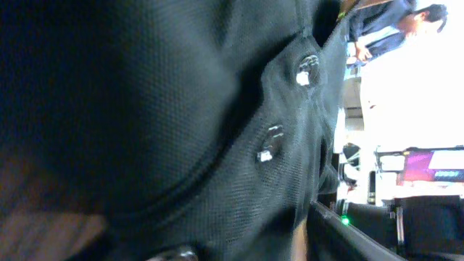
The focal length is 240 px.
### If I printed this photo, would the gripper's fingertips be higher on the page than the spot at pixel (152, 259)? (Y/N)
Y

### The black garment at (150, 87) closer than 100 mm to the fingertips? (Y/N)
Y

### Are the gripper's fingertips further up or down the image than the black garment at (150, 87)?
down

